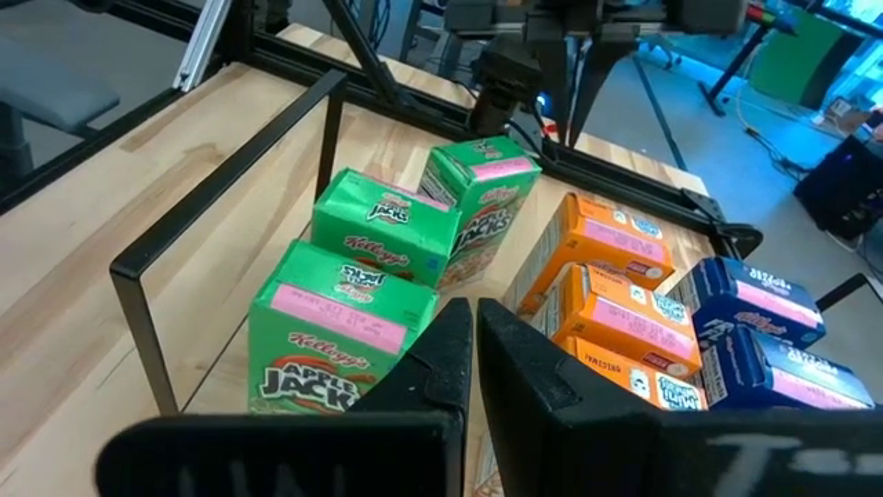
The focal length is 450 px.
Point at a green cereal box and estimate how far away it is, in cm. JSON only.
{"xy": [338, 316], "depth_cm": 18.4}
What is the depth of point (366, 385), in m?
0.20
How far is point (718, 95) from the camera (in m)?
4.12
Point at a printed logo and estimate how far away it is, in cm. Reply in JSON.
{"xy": [391, 209], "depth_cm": 23.5}
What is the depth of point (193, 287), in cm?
35.7
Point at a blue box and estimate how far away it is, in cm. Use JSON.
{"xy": [731, 291], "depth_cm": 27.8}
